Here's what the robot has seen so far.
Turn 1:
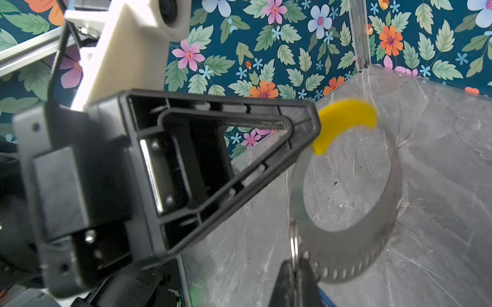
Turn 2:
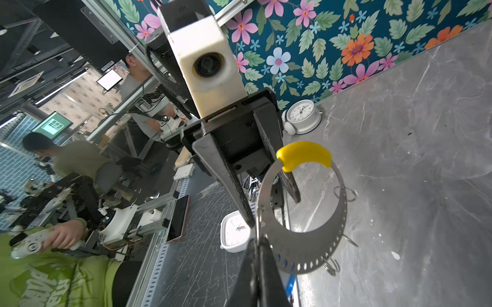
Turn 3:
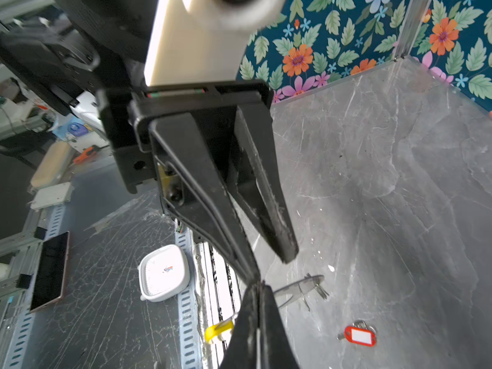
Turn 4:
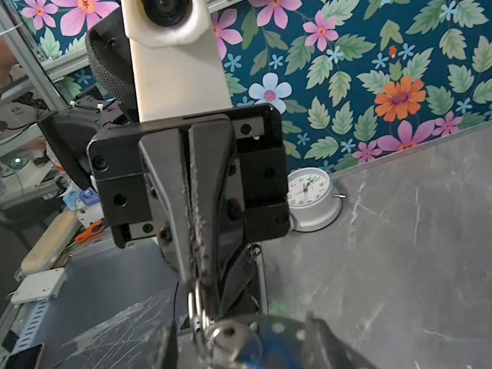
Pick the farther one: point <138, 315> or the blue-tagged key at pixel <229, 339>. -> Point <138, 315>
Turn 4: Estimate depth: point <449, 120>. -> 74.6 centimeters
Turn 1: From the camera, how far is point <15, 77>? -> 51.0 centimeters
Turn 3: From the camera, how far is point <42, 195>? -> 65.3 centimeters
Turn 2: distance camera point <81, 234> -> 65.1 centimeters
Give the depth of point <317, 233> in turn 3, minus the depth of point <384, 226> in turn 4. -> -14.5 centimeters
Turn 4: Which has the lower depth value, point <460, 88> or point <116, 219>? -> Point <116, 219>
